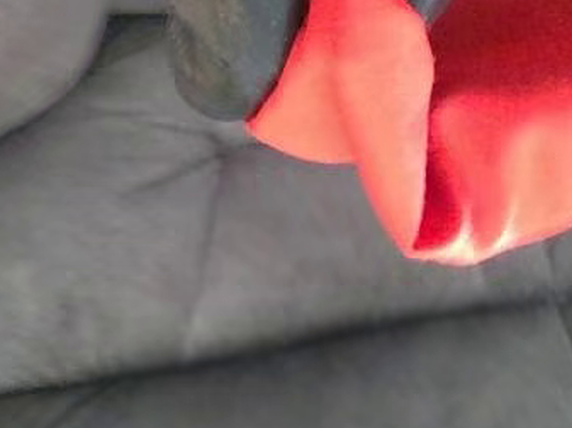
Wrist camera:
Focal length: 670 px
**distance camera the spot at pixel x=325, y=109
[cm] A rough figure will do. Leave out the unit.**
7

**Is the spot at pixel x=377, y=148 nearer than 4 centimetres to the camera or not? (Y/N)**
N.

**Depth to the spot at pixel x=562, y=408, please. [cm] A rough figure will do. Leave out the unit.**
73

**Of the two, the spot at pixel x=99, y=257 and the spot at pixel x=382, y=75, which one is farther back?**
spot at pixel x=99, y=257

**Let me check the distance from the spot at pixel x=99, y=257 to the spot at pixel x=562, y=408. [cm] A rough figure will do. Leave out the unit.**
50

